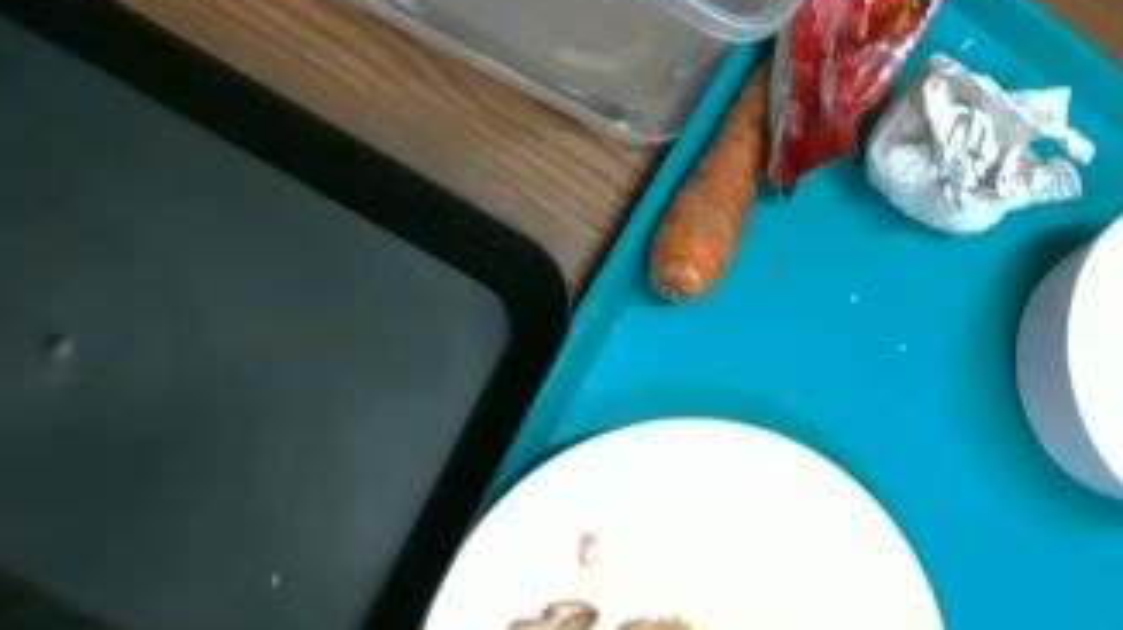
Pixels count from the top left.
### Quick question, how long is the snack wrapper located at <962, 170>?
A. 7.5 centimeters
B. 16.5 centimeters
A

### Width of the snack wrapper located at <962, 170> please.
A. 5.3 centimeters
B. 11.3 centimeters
A

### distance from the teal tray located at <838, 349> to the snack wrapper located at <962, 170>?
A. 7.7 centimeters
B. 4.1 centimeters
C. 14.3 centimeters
A

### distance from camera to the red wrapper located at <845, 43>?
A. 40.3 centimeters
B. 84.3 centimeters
A

